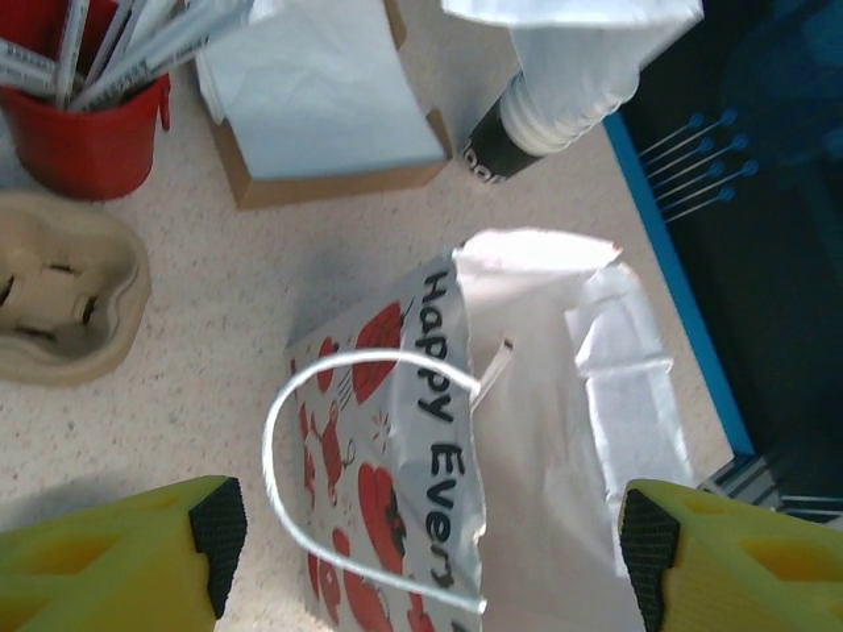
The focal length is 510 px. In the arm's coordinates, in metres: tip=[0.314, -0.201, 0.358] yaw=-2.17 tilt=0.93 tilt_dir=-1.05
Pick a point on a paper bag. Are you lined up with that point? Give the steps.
Paper bag: pixel (528, 435)
Going straight down, the gripper lands at: (266, 495)
Error right in the picture: about 0.187 m
Error up in the picture: about 0.040 m
Picture right, in the arm's axes = (cos(yaw), sin(yaw)) = (cos(-2.17), sin(-2.17)) = (-0.564, -0.826)
Picture up, in the arm's axes = (-sin(yaw), cos(yaw)) = (0.826, -0.564)
Move = error right * picture right + error up * picture up = 0.187 * (-0.564, -0.826) + 0.040 * (0.826, -0.564) = (-0.072, -0.177) m
Goal = tip + move = (0.314, -0.201) + (-0.072, -0.177) = (0.242, -0.378) m
Length of the move = sqrt((-0.072)^2 + (-0.177)^2) = 0.191 m
Lined up (within 0.02 m)? 0.191 >= 0.02, so no
